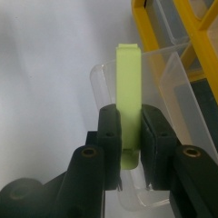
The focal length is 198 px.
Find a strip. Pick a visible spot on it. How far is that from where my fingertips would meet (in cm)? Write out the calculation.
Where the fingertips would meet: at (125, 123), depth ≈ 11.2 cm
Strip: at (128, 97), depth ≈ 8.7 cm
Ahead = object depth - fingertip depth = 8.7 - 11.2 = -2.5 cm
Right of the fingertips ≈ -0.1 cm
Down from the fingertips ≈ -1.3 cm
Total distance = √(ahead² + right² + down²) = √((-2.5)² + (-0.1)² + (-1.3)²) = 2.8 cm
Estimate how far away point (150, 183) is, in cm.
8.3
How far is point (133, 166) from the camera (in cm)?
9.4
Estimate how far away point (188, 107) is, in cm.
17.8
